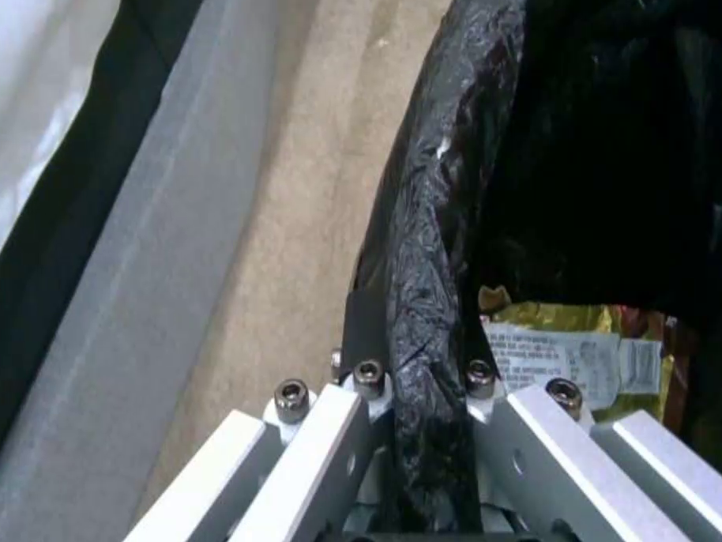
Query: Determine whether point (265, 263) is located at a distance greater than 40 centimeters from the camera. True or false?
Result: true
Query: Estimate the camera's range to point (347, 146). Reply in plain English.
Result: The distance from the camera to point (347, 146) is 62.6 centimeters.
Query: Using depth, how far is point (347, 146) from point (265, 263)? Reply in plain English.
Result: The vector from point (347, 146) to point (265, 263) has a length of 19.4 centimeters.
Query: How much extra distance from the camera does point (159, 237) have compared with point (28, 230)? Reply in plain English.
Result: In this image, point (159, 237) is behind point (28, 230) by roughly 11.9 centimeters.
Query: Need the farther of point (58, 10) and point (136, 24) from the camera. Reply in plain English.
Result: Between point (136, 24) and point (58, 10), the one that lies farther from the camera is point (136, 24).
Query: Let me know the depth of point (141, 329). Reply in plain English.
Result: Point (141, 329) sits 41.4 centimeters from the camera.
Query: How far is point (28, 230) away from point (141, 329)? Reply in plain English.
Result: The Euclidean distance from point (28, 230) to point (141, 329) measures 13.3 centimeters.
